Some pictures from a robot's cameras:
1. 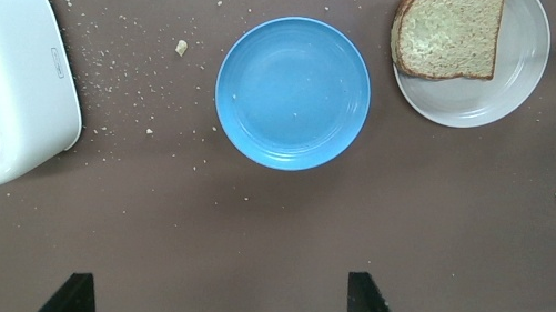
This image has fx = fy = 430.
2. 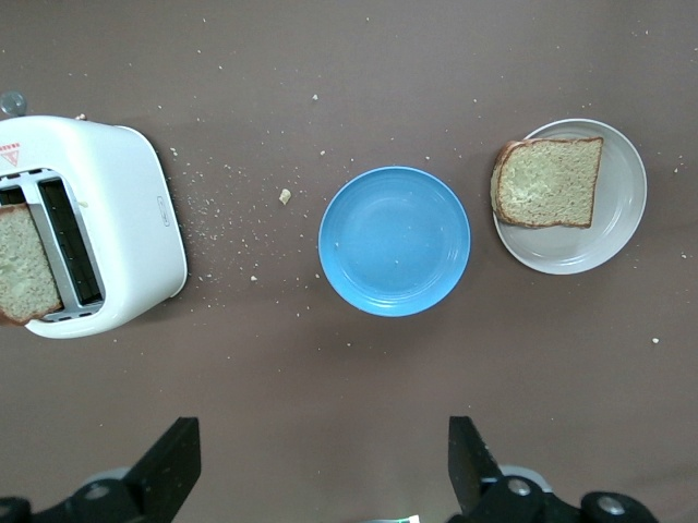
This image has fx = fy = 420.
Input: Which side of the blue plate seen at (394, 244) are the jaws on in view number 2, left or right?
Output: left
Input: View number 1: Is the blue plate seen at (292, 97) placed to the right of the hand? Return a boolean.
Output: true
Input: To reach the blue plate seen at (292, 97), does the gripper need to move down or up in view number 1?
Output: up
